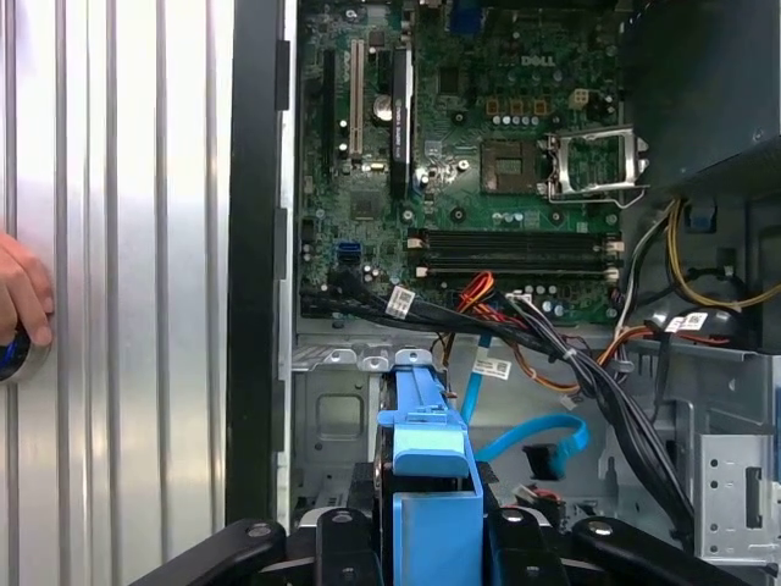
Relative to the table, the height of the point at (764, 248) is 1.7 cm.
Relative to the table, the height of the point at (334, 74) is 2.1 cm.
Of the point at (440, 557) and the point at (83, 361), the point at (440, 557) is higher.
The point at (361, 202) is 1.6 cm above the table.
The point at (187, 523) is 0.0 cm above the table.
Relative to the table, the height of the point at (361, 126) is 2.6 cm.
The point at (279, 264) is 16.7 cm above the table.
